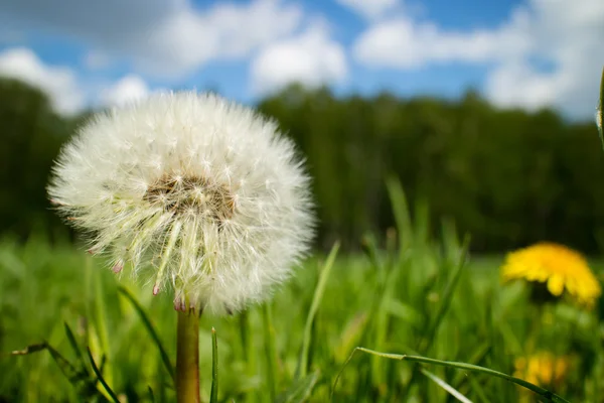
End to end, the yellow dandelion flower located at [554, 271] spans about 33 mm.
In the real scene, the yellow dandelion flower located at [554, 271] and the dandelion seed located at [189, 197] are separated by 136 mm, point to point.
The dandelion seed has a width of 42 mm.
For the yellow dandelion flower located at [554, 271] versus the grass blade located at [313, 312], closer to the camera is the grass blade.
